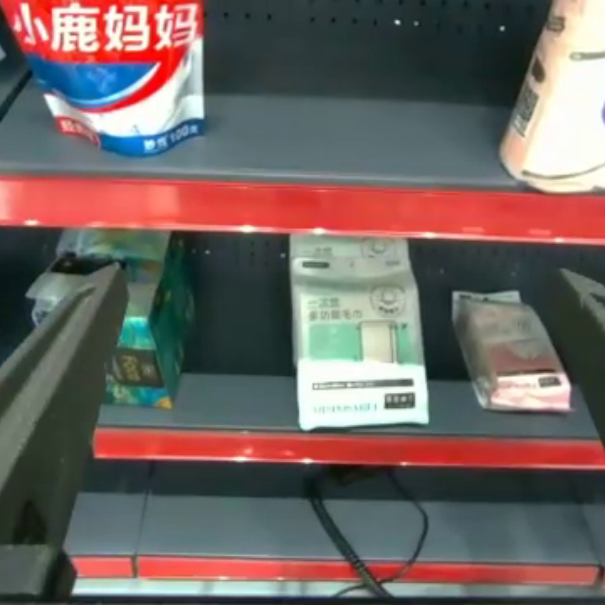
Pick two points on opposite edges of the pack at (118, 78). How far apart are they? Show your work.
Real size: about 12.7 cm
Edges: (36, 78), (202, 78)
Size in pixels = 202 - 36 = 166 px
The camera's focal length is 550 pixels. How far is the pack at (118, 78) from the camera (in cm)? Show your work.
Depth = focal length * real size / size in pixels = 550 * 12.7 / 166 = 42.1 cm
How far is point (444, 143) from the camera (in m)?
0.476
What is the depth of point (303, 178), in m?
0.429
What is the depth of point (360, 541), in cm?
96.8
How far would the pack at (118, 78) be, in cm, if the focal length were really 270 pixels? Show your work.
Depth = focal length * real size / size in pixels = 270 * 12.7 / 166 = 20.7 cm
